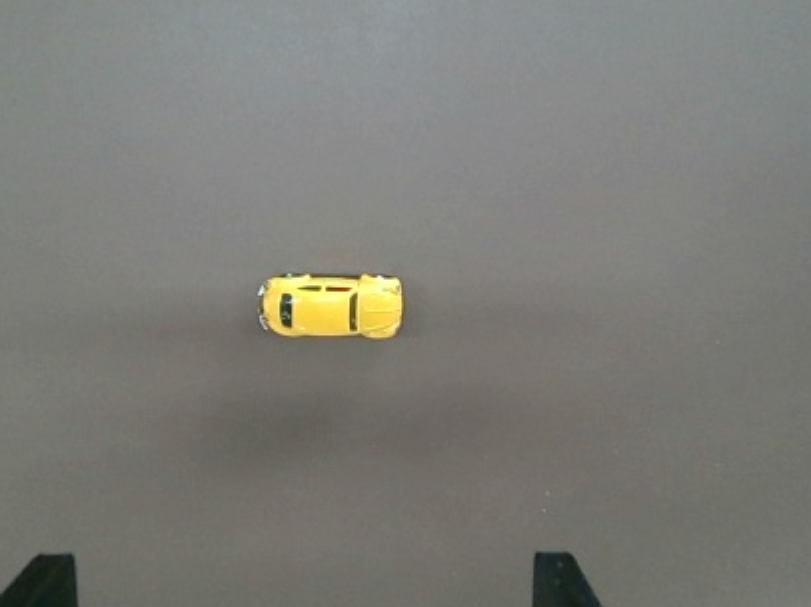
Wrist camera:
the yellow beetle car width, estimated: 43 mm
